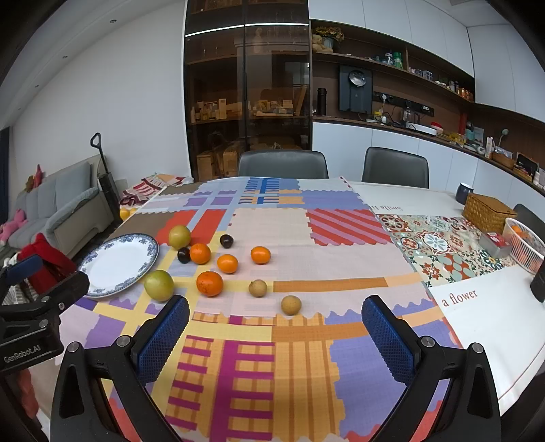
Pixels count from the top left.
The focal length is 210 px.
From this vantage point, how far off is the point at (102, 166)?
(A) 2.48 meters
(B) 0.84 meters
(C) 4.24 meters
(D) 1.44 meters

(D)

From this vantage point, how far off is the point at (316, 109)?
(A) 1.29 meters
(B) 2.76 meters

(A)

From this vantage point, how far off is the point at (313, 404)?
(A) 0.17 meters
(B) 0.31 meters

(A)

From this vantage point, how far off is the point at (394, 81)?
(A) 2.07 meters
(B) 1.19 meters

(B)

